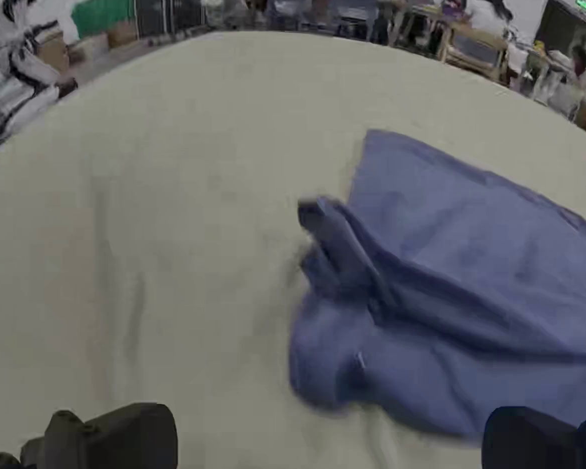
depth reading for the spot at pixel column 527, row 373 ... 12.7 centimetres
the spot at pixel column 530, row 241 z-depth ... 20.3 centimetres
the spot at pixel column 421, row 154 z-depth ... 28.3 centimetres
closest to lens, the spot at pixel column 461, row 289 or the spot at pixel column 273, row 121 ... the spot at pixel column 461, row 289
depth margin the spot at pixel column 561, row 179 over the spot at pixel column 193, row 291 ... 13.2 centimetres
